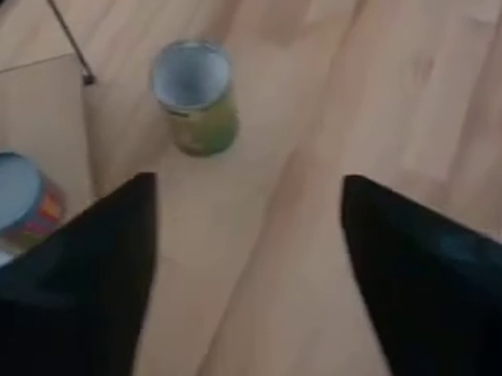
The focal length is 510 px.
- width across the can located at 193,69: 6cm
- the can located at 193,69 depth (from camera): 42cm
